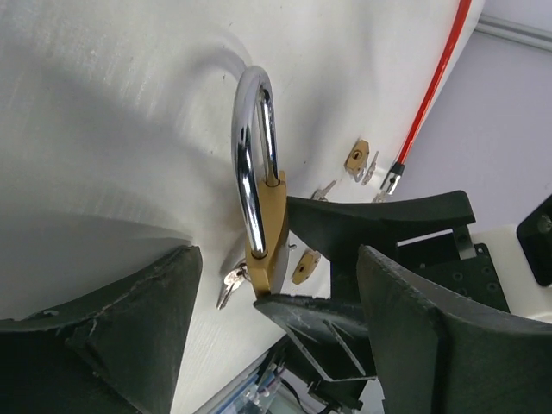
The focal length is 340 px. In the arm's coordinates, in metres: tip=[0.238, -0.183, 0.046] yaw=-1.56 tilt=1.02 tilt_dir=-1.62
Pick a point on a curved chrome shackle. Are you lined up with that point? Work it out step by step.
Curved chrome shackle: at (254, 94)
Spot straight below the gripper: (271, 248)
Gap right in the picture ≈ 0.010 m (measured parallel to the ground, though from here the point appears left of the landing spot)
Gap up in the picture ≈ 0.069 m
Picture right, in the arm's axes = (cos(yaw), sin(yaw)) = (cos(-1.56), sin(-1.56)) = (0.011, -1.000)
Picture up, in the arm's axes = (-sin(yaw), cos(yaw)) = (1.000, 0.011)
Move = gap right × picture right + gap up × picture up = 0.010 × (0.011, -1.000) + 0.069 × (1.000, 0.011) = (0.069, -0.009) m
Goal = tip + move = (0.238, -0.183) + (0.069, -0.009) = (0.307, -0.192) m
Distance to move = √(0.069² + (-0.009)²) = 0.070 m
Lined up (within 0.02 m)? 0.070 ≥ 0.02, so no
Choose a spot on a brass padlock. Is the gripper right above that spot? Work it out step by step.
Brass padlock: at (257, 200)
Spot straight below the gripper: (271, 248)
Gap right in the picture ≈ -0.004 m
Gap up in the picture ≈ 0.036 m
Picture right, in the arm's axes = (cos(yaw), sin(yaw)) = (cos(-1.56), sin(-1.56)) = (0.011, -1.000)
Picture up, in the arm's axes = (-sin(yaw), cos(yaw)) = (1.000, 0.011)
Move = gap right × picture right + gap up × picture up = -0.004 × (0.011, -1.000) + 0.036 × (1.000, 0.011) = (0.036, 0.004) m
Goal = tip + move = (0.238, -0.183) + (0.036, 0.004) = (0.274, -0.179) m
Distance to move = √(0.036² + 0.004²) = 0.036 m
Lined up (within 0.02 m)? 0.036 ≥ 0.02, so no
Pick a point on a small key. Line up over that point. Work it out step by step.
Small key: at (236, 276)
Spot straight below the gripper: (271, 248)
Gap right in the picture ≈ 0.001 m
Gap up in the picture ≈ -0.064 m
Picture right, in the arm's axes = (cos(yaw), sin(yaw)) = (cos(-1.56), sin(-1.56)) = (0.011, -1.000)
Picture up, in the arm's axes = (-sin(yaw), cos(yaw)) = (1.000, 0.011)
Move = gap right × picture right + gap up × picture up = 0.001 × (0.011, -1.000) + (-0.064) × (1.000, 0.011) = (-0.064, -0.002) m
Goal = tip + move = (0.238, -0.183) + (-0.064, -0.002) = (0.174, -0.185) m
Distance to move = √((-0.064)² + (-0.002)²) = 0.064 m
Lined up to begin with (within 0.02 m)? 0.064 ≥ 0.02, so no
